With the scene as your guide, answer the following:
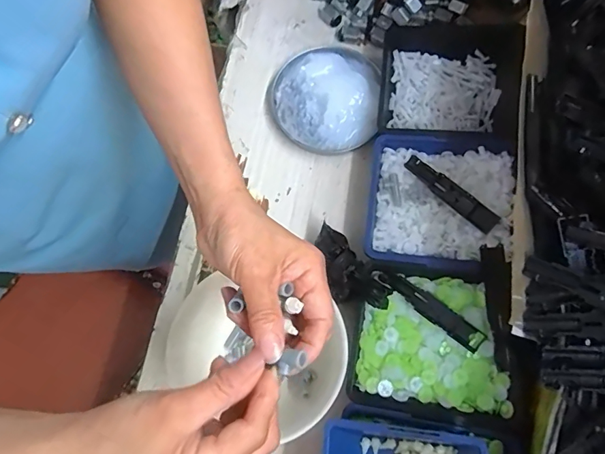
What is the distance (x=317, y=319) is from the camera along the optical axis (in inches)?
10.50

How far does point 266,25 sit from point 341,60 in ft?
0.400

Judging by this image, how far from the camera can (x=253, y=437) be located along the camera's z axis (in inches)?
9.07

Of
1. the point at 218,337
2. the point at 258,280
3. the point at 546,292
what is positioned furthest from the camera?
the point at 218,337

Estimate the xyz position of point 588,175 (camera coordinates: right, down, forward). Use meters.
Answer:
(0.241, -0.043, 0.358)

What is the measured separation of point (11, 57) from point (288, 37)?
1.417 ft

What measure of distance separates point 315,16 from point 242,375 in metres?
0.519

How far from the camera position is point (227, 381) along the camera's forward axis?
0.243 meters

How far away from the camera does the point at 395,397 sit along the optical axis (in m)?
0.430

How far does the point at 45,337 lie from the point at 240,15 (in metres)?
0.617

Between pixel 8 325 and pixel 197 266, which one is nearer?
pixel 197 266

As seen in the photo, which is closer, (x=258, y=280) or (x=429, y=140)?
(x=258, y=280)

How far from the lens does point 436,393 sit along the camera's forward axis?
1.388ft

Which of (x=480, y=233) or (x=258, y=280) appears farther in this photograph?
(x=480, y=233)

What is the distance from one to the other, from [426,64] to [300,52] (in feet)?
0.543

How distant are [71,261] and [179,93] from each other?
334mm

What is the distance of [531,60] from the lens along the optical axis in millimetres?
399

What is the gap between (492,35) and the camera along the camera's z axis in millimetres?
536

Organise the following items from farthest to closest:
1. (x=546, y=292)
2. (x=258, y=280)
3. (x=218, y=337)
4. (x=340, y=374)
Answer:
(x=218, y=337) > (x=340, y=374) > (x=546, y=292) > (x=258, y=280)

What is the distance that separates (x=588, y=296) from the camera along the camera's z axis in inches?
12.88

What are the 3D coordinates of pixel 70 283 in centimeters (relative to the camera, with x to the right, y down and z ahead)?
(-41.8, 10.3, 81.7)

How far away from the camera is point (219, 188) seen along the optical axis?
28.0 centimetres

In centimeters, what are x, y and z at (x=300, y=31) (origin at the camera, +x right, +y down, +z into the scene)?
(-0.2, -26.5, 59.8)
